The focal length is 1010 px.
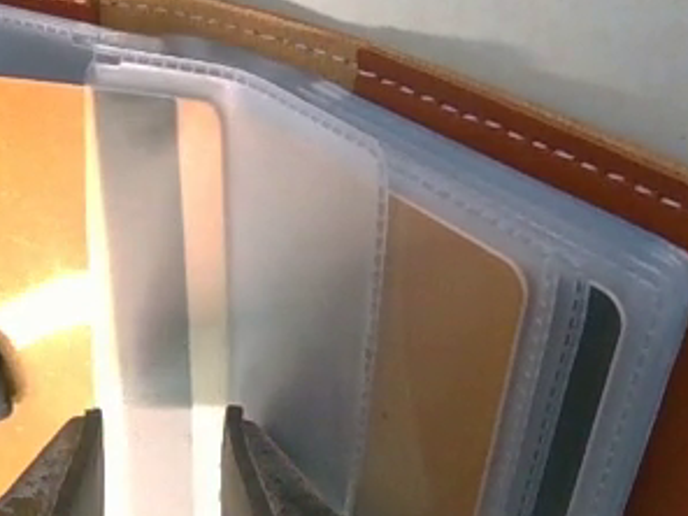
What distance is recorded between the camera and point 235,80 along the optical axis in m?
0.130

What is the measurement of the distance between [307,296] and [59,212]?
0.152 ft

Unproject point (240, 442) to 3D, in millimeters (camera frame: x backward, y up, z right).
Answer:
(-130, -24, -14)

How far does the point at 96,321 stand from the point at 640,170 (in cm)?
9.1

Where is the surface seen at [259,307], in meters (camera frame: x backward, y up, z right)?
(-0.140, -0.007, -0.012)

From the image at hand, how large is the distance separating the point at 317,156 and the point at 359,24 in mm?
16

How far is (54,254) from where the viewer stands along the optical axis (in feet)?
0.513

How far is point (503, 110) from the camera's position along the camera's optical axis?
0.110 m

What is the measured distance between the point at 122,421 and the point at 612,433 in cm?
9.1

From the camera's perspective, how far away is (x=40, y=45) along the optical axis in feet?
0.484

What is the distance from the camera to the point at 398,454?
126 millimetres

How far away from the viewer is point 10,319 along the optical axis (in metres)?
0.164

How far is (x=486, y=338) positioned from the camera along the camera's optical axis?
10.9cm

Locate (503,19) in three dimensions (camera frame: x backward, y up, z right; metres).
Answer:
(-0.109, 0.024, 0.016)

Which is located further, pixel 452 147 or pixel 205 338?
pixel 205 338

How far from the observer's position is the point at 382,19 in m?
0.119

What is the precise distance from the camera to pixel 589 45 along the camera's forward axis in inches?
4.07

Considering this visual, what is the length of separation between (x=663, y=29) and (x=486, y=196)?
22 mm

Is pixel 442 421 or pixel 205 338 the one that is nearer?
pixel 442 421
